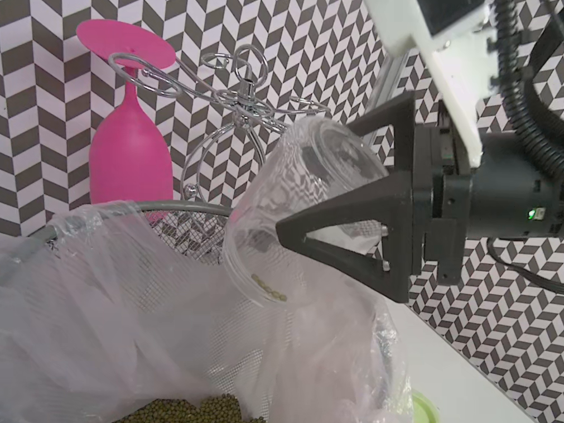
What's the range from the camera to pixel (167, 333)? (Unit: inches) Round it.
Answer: 14 inches.
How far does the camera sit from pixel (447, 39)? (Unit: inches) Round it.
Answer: I'd say 7 inches.
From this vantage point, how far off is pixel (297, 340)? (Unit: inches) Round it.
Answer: Roughly 12 inches.
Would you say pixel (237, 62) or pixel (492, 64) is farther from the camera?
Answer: Pixel (237, 62) is further away.
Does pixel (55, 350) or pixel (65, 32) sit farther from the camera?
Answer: Pixel (65, 32), I'd say.
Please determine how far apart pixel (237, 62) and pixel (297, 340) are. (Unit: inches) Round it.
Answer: About 15 inches apart.
